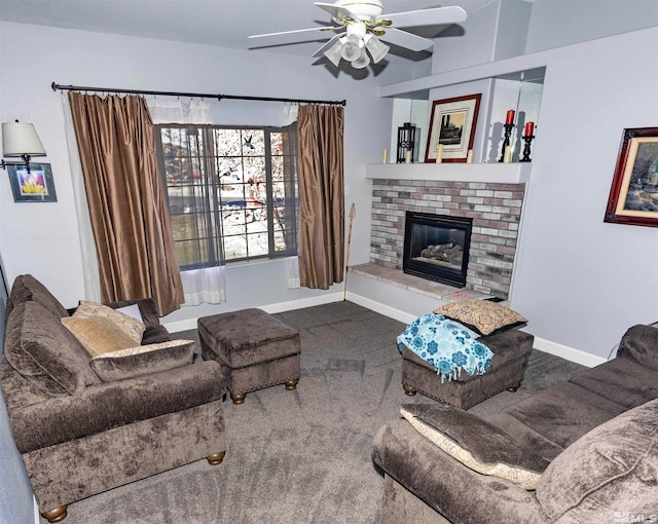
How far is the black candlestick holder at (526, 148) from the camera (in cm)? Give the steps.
Endpoints: (528, 135), (525, 162)
Actual span ~ 22.9 cm
Span in pixels = sqrt((528 - 525)**2 + (162 - 135)**2) = 27 px
Focal length ~ 420 px
Depth = focal length * actual span / span in pixels = 420 * 22.9 / 27 = 356.2 cm
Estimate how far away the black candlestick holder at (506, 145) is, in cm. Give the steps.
Endpoints: (509, 124), (502, 162)
Actual span ~ 33.3 cm
Span in pixels = sqrt((509 - 502)**2 + (162 - 124)**2) = 39 px
Depth = focal length * actual span / span in pixels = 420 * 33.3 / 39 = 358.6 cm
